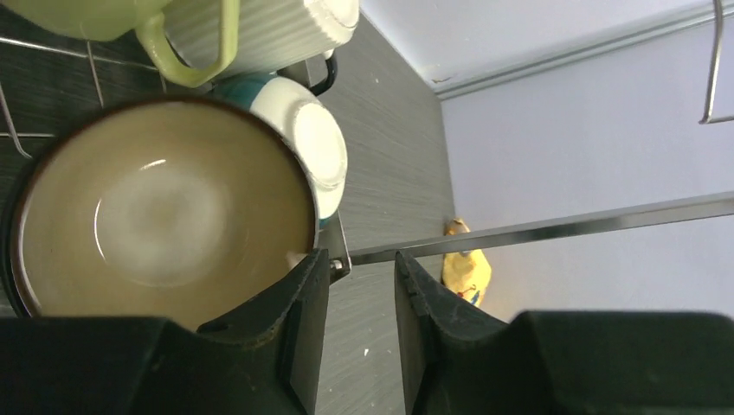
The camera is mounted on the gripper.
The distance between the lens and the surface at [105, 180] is 14.7 centimetres.
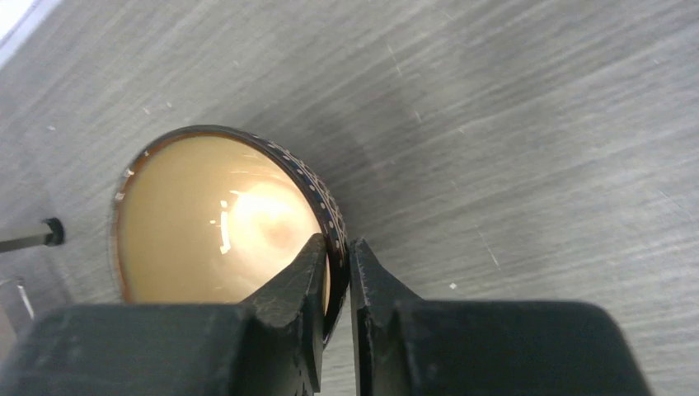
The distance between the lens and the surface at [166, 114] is 22.3 centimetres.
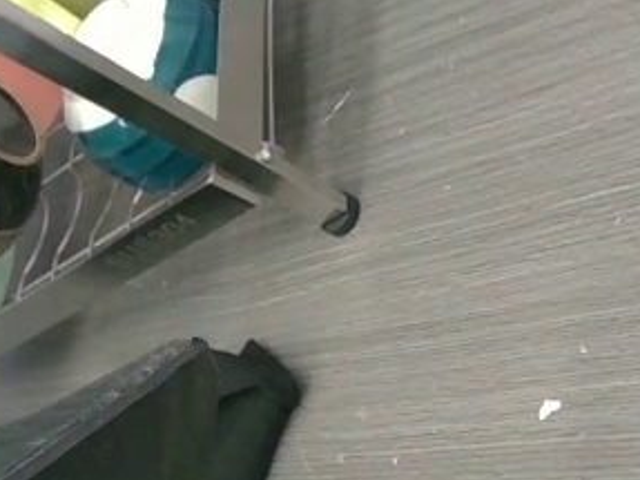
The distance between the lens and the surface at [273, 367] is 48.9 centimetres.
